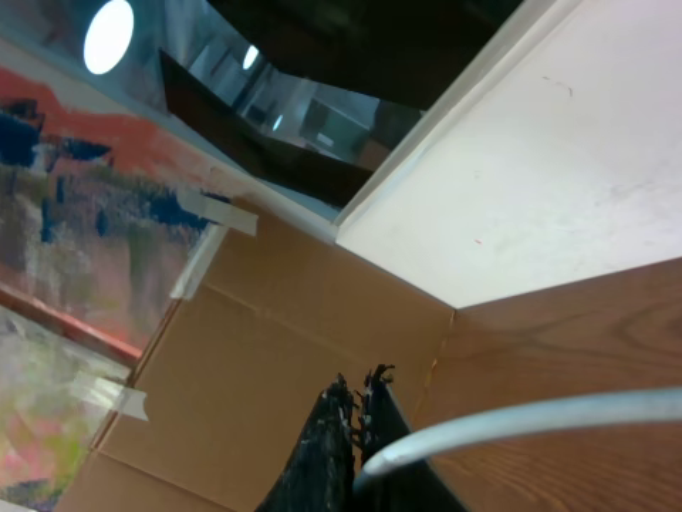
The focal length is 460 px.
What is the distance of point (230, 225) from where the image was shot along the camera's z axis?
1068 millimetres

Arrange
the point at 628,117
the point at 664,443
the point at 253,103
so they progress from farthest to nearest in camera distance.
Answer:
1. the point at 253,103
2. the point at 664,443
3. the point at 628,117

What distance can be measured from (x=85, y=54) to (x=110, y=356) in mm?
657

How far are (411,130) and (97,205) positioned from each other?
71.1cm

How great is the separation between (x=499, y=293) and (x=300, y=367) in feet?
1.52

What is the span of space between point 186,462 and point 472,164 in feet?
2.63

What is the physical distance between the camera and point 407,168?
708mm

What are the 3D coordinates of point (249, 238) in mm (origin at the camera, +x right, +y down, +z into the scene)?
(-212, -41, 1072)

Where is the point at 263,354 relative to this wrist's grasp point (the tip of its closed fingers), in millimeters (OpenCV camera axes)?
(-171, 184, 929)

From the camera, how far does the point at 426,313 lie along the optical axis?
3.774 ft

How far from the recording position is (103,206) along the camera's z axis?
39.55 inches

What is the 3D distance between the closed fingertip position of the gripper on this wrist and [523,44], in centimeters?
45.3

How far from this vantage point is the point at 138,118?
1.07 metres

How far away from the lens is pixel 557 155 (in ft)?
1.77

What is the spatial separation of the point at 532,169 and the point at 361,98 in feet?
0.88

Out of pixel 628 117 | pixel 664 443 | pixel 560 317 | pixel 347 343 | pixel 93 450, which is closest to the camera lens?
pixel 628 117

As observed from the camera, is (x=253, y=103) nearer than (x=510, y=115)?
No

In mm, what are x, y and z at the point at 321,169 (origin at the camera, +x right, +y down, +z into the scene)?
(-39, -175, 940)

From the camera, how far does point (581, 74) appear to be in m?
0.43

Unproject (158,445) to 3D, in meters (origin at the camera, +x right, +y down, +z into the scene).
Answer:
(-0.370, 0.384, 0.931)

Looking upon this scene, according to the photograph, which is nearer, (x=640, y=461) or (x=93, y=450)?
(x=640, y=461)

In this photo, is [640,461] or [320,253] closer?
[640,461]

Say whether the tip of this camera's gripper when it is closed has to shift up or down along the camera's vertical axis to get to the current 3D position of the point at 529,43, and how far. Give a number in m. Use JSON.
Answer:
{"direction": "up", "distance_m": 0.236}

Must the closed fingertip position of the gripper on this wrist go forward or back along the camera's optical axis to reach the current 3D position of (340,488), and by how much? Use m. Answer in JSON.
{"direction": "back", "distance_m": 0.033}

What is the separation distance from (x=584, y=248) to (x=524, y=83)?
319 millimetres

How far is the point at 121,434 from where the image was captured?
91.9 centimetres

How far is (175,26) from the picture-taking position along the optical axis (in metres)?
0.74
